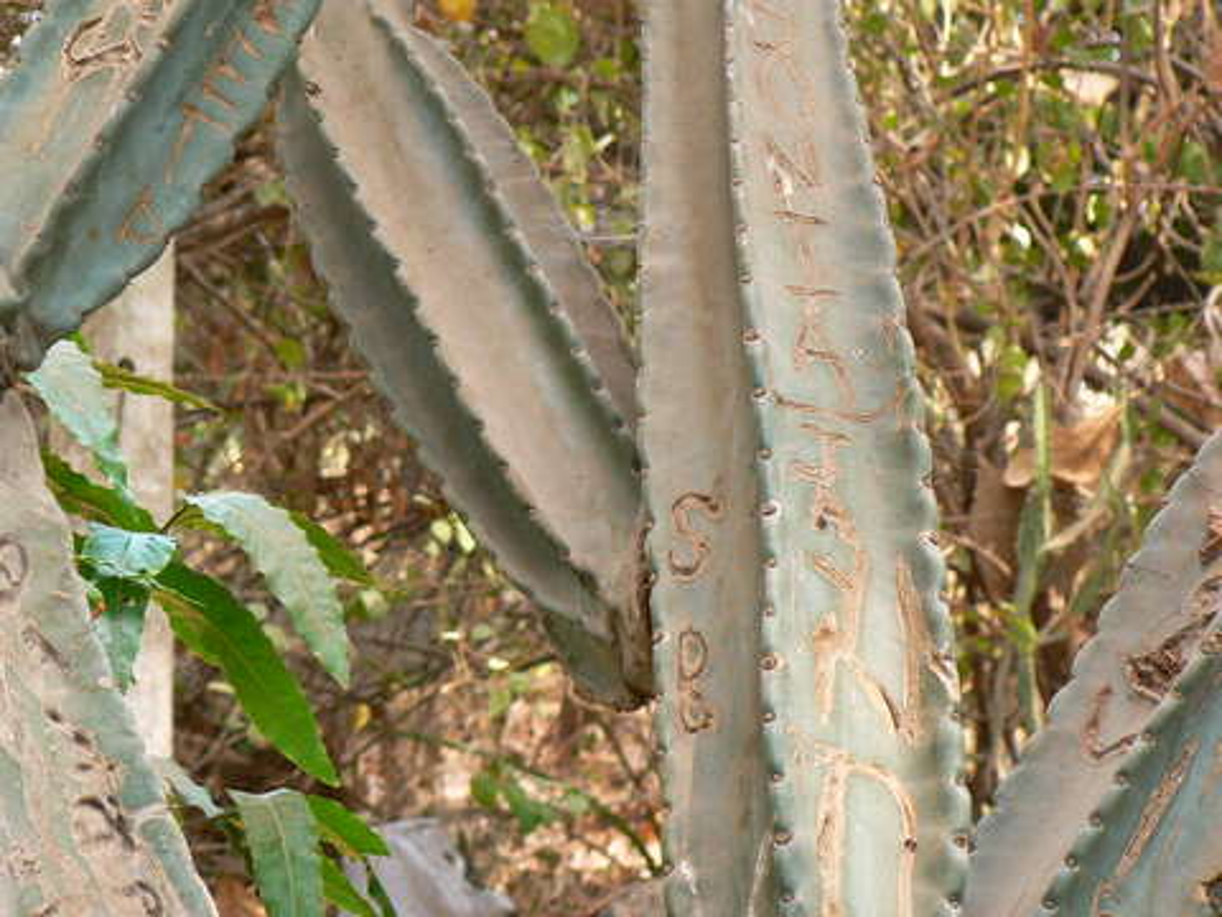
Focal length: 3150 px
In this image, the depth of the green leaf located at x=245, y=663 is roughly 183.8 centimetres.
